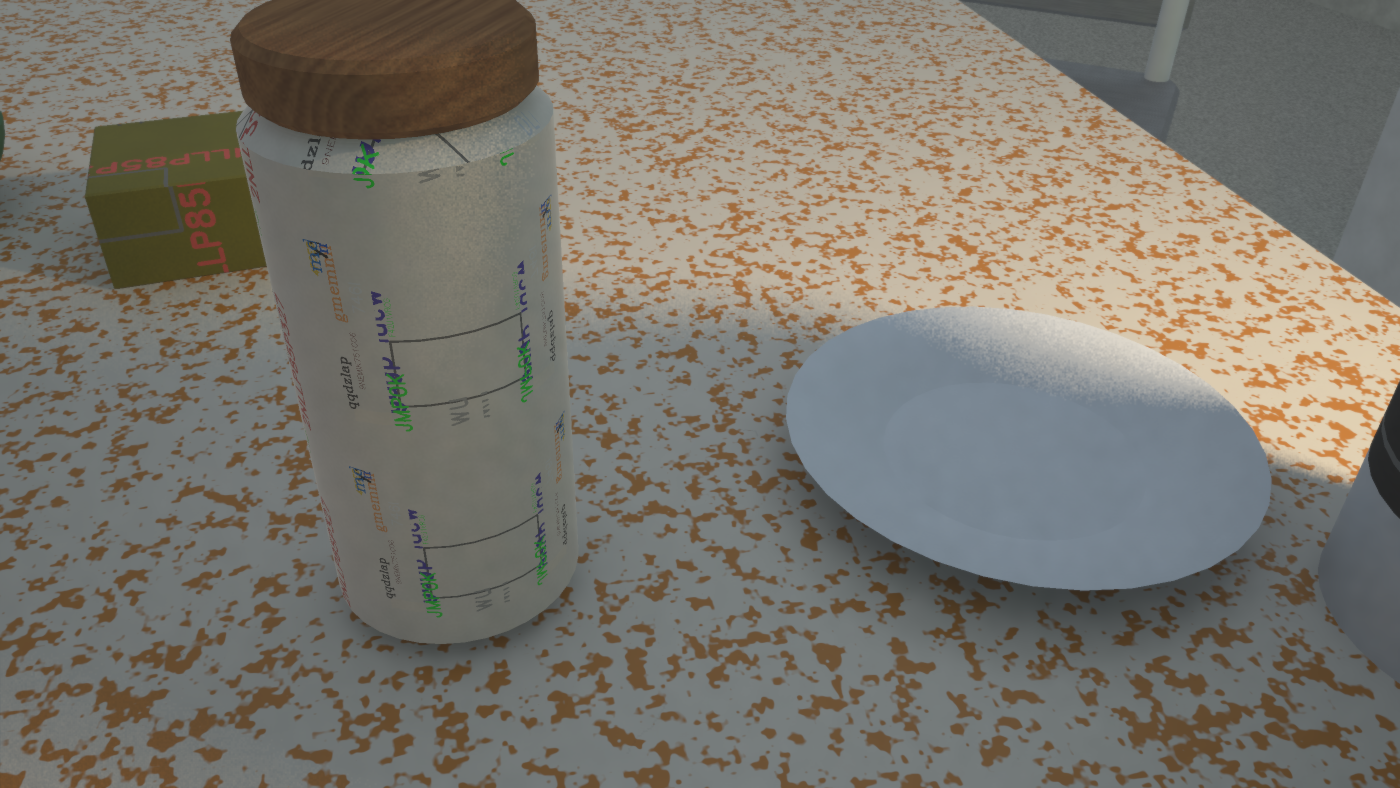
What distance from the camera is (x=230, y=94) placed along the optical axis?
618mm

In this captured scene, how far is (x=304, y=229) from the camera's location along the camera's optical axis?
218 millimetres

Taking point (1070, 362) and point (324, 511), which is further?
point (1070, 362)

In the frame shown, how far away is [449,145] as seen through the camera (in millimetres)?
212

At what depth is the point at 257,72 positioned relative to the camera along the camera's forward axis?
20.6cm

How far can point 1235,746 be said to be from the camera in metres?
0.266

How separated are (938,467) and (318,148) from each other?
213mm

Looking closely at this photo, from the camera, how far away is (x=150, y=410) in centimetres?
37.0

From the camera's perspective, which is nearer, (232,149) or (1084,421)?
(1084,421)

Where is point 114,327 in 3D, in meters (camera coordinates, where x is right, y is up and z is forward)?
(-0.219, 0.025, 0.413)

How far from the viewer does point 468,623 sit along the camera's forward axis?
27.7 cm

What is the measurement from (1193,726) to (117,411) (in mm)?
339

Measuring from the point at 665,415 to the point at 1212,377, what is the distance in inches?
7.83

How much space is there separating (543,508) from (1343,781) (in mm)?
200

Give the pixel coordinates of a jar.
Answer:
(419, 299)

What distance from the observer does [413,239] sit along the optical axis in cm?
21.7

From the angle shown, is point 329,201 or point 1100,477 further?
point 1100,477

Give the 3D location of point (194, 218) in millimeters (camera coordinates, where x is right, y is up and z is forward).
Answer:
(-198, 69, 432)
